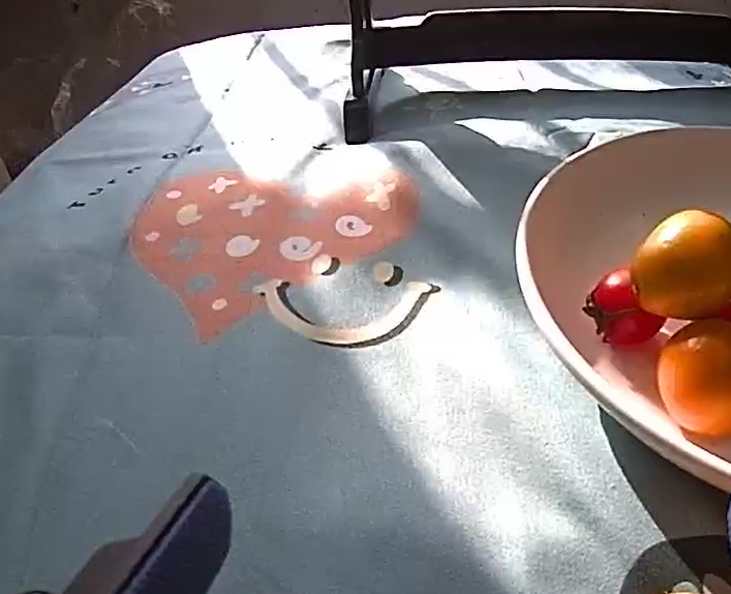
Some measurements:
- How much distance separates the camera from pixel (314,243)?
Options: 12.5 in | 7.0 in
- 12.5 in
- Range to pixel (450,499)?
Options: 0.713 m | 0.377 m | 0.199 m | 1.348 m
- 0.199 m
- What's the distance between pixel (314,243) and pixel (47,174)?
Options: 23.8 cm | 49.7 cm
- 23.8 cm
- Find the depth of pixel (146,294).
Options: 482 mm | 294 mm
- 294 mm
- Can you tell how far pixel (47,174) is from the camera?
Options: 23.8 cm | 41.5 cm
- 41.5 cm
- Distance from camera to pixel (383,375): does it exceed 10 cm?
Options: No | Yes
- Yes
